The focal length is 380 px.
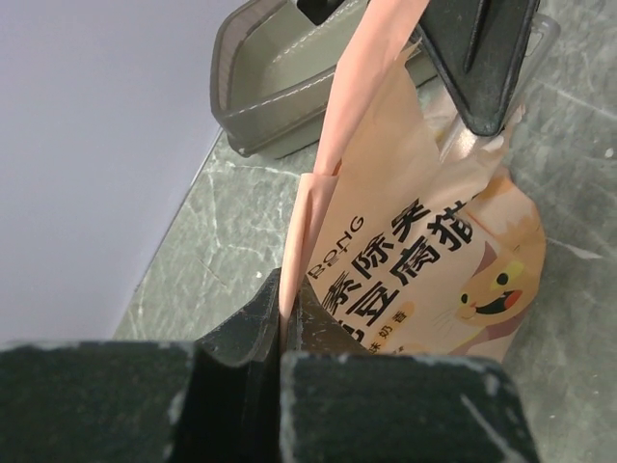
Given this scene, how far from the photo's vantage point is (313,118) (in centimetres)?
46.4

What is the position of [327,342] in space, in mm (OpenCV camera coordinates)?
(4, 23, 79)

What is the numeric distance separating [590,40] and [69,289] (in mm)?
807

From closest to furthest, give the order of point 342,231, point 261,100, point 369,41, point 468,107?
1. point 369,41
2. point 342,231
3. point 468,107
4. point 261,100

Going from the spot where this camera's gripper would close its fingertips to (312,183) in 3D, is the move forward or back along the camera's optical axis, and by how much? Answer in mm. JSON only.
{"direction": "back", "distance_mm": 41}

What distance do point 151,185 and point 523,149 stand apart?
1.969 feet

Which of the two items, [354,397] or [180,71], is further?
[180,71]

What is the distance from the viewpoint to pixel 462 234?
0.740 ft

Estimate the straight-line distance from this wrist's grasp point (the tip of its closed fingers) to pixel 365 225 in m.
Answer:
0.05

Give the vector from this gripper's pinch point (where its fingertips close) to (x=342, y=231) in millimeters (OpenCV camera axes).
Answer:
(22, -19, 23)

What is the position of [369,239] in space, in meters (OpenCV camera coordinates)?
(0.031, 0.003, 0.191)

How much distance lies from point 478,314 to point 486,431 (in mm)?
256

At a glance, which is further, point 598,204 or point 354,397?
point 598,204

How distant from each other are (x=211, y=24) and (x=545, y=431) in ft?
2.38

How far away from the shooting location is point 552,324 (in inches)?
11.60

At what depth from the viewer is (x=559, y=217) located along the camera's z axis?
31.6cm

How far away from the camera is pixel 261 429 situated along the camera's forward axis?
0.07m

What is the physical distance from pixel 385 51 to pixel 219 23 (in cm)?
66.2

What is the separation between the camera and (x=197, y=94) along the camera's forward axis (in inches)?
27.14

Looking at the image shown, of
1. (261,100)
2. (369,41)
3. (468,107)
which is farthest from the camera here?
(261,100)

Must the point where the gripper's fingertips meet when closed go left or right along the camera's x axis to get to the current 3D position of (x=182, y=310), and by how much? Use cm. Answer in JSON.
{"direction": "left", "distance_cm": 19.3}

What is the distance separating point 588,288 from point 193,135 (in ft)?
2.13

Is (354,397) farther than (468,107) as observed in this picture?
No

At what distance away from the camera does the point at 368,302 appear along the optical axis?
0.21 m

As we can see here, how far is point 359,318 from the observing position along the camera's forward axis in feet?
0.68

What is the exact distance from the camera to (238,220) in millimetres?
588

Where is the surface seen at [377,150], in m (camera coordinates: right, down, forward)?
(0.032, -0.038, 0.171)
